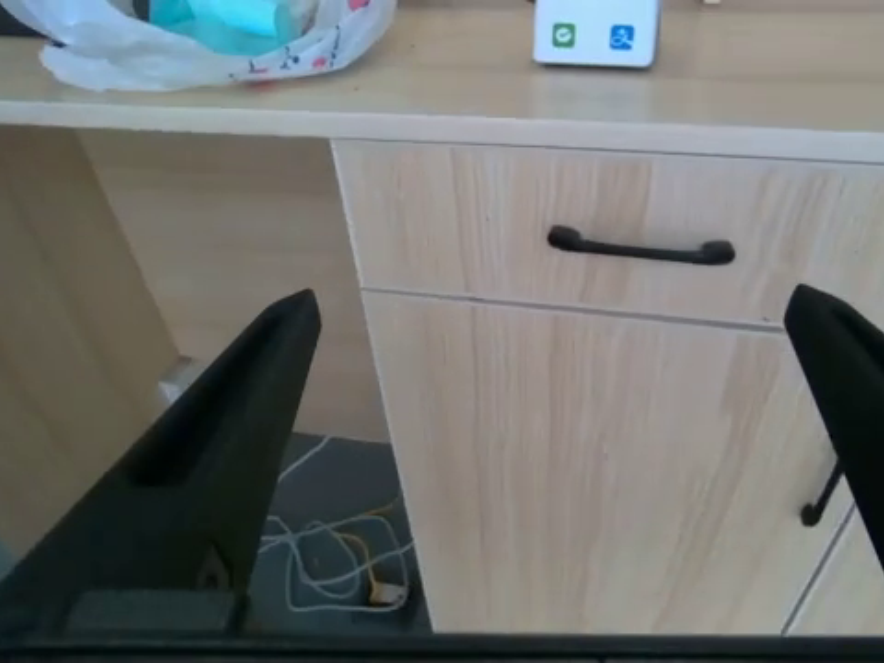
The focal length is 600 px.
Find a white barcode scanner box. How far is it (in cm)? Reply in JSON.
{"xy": [599, 34], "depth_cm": 45.0}
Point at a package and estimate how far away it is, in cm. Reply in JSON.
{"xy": [177, 63], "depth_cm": 43.1}
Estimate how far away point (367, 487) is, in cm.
128.2
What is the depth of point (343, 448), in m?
1.35
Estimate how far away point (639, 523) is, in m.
0.63
